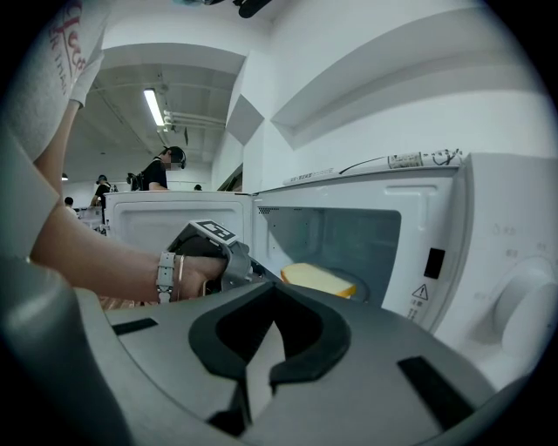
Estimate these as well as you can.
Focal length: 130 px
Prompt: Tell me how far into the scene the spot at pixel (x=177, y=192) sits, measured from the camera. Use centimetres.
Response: About 24.0 cm from the camera.

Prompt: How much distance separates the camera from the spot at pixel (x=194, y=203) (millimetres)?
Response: It's about 261 mm away.

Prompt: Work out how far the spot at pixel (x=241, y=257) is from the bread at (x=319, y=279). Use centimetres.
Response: Roughly 17.2 cm in a straight line.

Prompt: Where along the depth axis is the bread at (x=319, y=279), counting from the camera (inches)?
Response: That's 9.8 in.

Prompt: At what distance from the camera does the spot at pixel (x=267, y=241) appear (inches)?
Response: The depth is 14.0 in.

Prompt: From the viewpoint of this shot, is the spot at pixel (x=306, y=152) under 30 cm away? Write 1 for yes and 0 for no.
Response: 0

